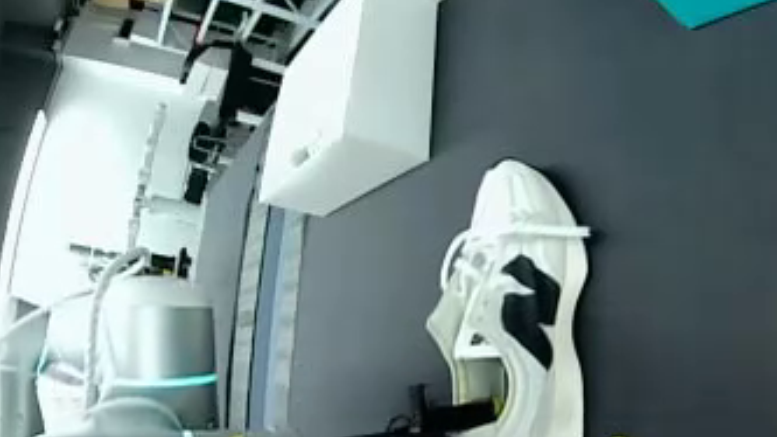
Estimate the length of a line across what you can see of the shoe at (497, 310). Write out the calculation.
Real size ≈ 12.5 cm
Edge pixels: (435, 308), (573, 313)
Size in the image = √((573 - 435)² + (313 - 308)²) = 138 px
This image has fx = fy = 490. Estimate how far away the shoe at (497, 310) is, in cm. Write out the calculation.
Depth = focal length · real size / size in the image = 490 · 12.5 / 138 = 44.4 cm
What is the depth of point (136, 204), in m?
3.50
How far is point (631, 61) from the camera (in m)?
0.42
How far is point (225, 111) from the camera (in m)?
3.35
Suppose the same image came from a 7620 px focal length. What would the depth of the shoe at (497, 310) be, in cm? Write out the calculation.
Depth = focal length · real size / size in the image = 7620 · 12.5 / 138 = 690.2 cm
